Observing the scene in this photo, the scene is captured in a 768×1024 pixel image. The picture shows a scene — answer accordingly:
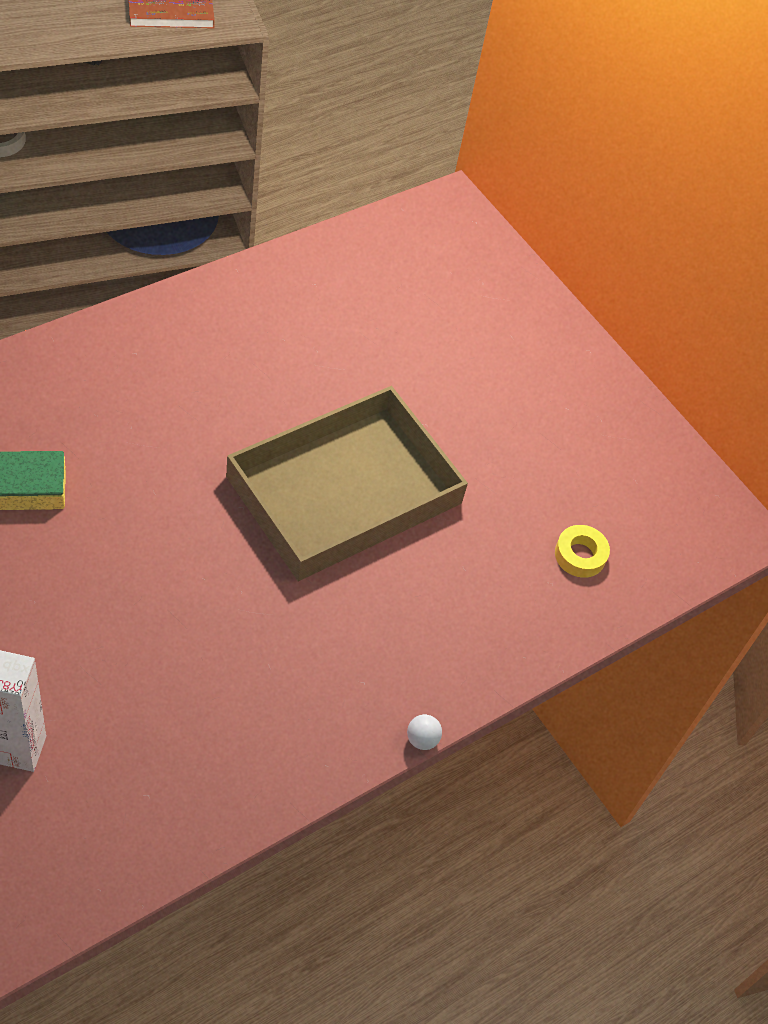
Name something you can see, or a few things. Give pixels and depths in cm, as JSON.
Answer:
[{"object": "tray", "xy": [345, 481], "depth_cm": 169.6}]

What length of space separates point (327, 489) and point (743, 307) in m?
0.523

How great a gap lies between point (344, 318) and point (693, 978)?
1.219 metres

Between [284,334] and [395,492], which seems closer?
[395,492]

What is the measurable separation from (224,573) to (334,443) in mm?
226

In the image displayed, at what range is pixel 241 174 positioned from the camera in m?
2.789

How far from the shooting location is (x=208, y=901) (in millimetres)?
2266

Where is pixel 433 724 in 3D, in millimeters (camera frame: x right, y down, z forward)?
(51, 221, 1495)

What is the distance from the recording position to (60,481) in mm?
1608

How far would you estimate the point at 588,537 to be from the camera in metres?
1.678

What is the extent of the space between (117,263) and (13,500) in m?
1.304

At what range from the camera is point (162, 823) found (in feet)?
4.707

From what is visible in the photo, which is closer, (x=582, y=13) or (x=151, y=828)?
(x=151, y=828)

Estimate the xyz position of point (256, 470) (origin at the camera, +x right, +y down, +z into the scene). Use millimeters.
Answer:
(-150, -49, 1689)

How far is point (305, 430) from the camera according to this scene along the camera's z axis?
169.5 centimetres

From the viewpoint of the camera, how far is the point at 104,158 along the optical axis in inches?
102.39

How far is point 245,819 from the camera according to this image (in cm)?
144.8

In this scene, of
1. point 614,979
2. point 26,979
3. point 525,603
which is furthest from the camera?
point 614,979
